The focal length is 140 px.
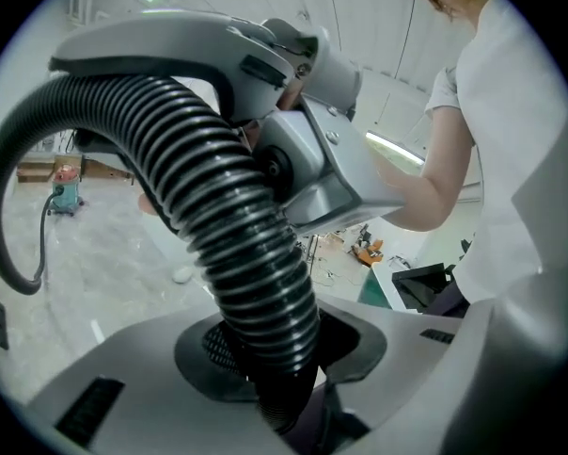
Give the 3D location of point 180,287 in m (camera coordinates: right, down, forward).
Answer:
(-0.768, 0.455, 0.867)

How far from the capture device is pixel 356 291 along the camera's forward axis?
7.321 feet

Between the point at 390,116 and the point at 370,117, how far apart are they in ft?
1.357

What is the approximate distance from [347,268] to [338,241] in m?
1.727

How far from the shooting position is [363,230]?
15.637 feet

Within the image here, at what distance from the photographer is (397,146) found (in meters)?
1.907

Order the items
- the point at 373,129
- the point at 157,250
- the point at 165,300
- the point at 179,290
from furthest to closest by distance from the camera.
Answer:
the point at 373,129 > the point at 157,250 > the point at 179,290 > the point at 165,300

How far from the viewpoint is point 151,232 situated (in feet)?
3.502

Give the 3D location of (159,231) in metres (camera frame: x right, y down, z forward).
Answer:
(-1.108, 0.038, 1.015)

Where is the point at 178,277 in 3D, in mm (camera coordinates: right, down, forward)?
(-796, 383, 890)

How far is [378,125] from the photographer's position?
209.2 centimetres

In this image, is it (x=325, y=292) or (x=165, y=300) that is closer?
(x=165, y=300)

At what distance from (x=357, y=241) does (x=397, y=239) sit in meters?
1.366

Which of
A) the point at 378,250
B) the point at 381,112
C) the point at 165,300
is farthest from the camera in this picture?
the point at 378,250

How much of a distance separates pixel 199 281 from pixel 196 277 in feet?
0.171

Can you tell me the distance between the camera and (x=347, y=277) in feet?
8.670

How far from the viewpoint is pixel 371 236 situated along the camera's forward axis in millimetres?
5145

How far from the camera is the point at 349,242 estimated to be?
4.808 m

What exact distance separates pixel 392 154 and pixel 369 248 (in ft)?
10.682

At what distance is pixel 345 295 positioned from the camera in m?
1.960

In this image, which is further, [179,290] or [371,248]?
[371,248]

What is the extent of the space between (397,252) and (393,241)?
52.1 centimetres

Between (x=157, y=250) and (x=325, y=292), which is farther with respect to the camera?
(x=325, y=292)
